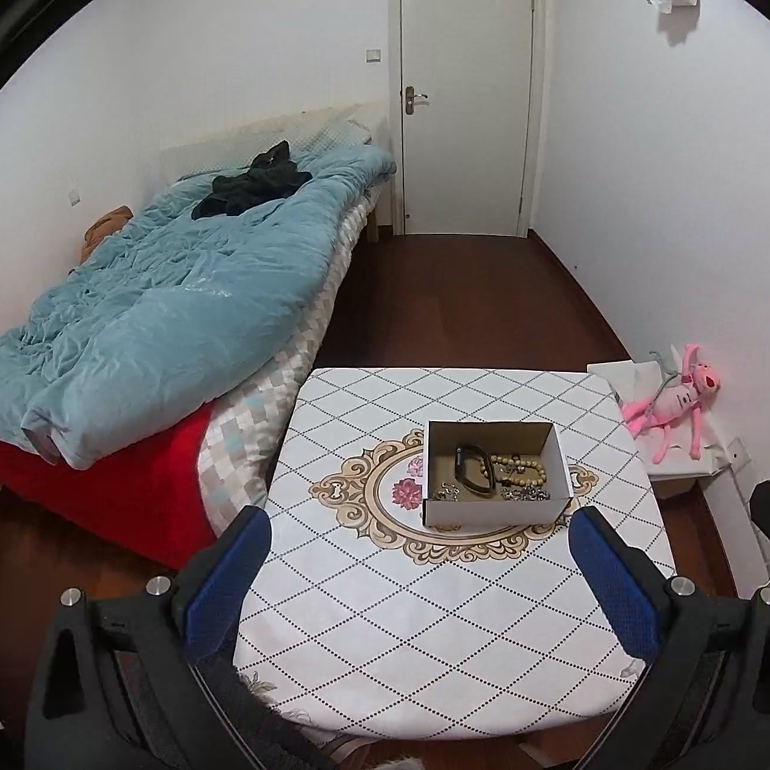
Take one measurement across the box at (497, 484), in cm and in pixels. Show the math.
Physical size ~ 13.8 cm
Endpoints: (497, 528), (498, 422)
Size in the image = sqrt((498 - 497)**2 + (528 - 422)**2) = 106 px
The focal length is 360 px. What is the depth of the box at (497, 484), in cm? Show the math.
Distance = focal length * physical size / size in the image = 360 * 13.8 / 106 = 46.9 cm
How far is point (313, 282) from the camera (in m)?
0.708
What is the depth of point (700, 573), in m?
0.711
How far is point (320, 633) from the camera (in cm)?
33.8
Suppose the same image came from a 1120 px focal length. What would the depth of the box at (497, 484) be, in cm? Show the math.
Distance = focal length * physical size / size in the image = 1120 * 13.8 / 106 = 145.8 cm
